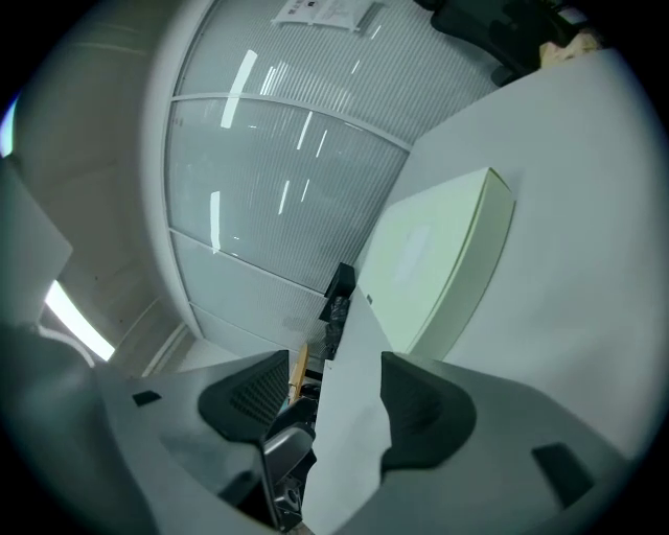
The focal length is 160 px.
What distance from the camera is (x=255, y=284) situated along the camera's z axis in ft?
3.99

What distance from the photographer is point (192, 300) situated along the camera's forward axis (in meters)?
1.52

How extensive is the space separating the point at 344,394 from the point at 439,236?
419 millimetres

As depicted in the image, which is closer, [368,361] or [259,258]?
[368,361]

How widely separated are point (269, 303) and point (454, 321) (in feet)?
4.53

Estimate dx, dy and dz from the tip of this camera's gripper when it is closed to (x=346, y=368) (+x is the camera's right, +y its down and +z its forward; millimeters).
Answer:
(42, 222, 305)

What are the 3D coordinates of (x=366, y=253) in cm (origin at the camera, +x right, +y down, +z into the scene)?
(14.6, -8.5, 70.7)

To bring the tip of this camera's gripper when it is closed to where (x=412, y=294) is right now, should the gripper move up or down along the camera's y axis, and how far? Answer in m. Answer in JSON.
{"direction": "up", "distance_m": 0.025}

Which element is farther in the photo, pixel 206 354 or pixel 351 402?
pixel 206 354

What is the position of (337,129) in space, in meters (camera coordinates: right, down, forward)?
(0.014, -0.677, 0.599)

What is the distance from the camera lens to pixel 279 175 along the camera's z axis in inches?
29.55

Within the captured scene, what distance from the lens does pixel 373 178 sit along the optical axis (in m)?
0.71

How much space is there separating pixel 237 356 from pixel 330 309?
95.05 inches

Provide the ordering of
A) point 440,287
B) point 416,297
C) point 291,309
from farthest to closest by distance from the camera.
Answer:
1. point 291,309
2. point 416,297
3. point 440,287

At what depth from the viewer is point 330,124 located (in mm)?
590

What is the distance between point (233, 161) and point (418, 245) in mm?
1051

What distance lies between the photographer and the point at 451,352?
15.2 cm

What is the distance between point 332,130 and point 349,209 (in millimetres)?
409

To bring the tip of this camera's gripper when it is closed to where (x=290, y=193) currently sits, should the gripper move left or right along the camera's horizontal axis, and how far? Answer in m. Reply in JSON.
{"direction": "left", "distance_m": 0.236}

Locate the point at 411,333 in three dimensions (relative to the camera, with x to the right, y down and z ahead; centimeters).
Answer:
(8.6, 6.9, 16.0)

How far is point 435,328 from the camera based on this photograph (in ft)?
0.46

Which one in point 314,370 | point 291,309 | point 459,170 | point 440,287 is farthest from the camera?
point 314,370

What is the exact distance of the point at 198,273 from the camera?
49.49 inches

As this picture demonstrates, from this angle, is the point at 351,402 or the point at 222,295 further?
the point at 222,295

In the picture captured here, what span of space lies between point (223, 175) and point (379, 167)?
0.91 m

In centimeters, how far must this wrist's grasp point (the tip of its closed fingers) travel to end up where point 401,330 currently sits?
11.8

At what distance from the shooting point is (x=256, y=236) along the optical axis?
3.208 ft
